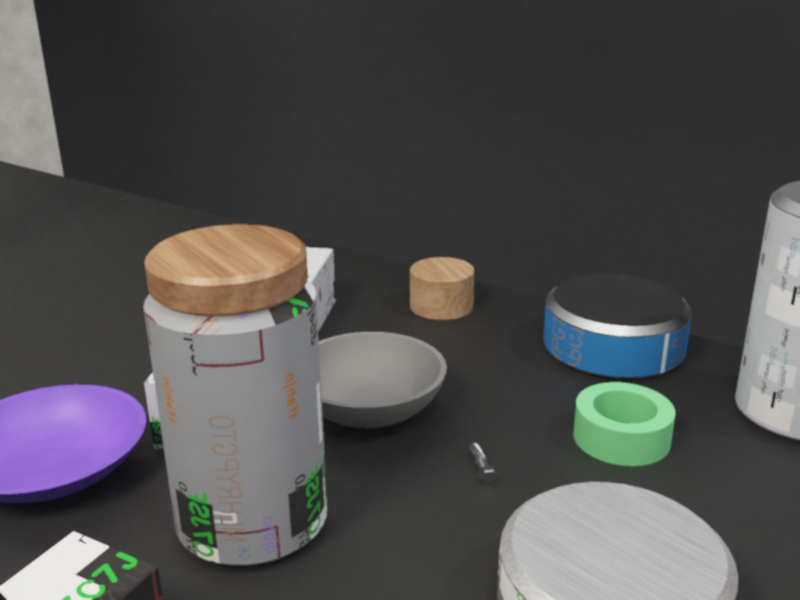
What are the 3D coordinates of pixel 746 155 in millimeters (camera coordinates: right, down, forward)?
(314, -131, 779)

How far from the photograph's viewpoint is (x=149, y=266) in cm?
31.7

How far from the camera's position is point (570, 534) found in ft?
1.055

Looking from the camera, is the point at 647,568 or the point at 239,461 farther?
the point at 239,461

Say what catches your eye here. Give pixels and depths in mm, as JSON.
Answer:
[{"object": "cylinder", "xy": [441, 288], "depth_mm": 562}, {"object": "bowl", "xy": [64, 439], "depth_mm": 438}]

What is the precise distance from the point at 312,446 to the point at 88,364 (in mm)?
229

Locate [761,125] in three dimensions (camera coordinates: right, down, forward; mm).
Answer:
(321, -155, 763)

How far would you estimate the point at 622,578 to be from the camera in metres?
0.300

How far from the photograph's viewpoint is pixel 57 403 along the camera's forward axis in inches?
17.73

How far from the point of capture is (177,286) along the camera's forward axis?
12.01 inches

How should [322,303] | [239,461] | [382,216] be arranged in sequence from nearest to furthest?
[239,461], [322,303], [382,216]

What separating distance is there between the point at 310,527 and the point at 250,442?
0.187ft

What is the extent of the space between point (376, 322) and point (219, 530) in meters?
0.245

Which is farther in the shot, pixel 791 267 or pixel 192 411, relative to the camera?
pixel 791 267

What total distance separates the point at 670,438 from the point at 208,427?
0.761 feet

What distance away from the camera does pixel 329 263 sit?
0.575 m

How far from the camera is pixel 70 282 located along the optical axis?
636mm

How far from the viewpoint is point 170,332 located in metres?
0.312
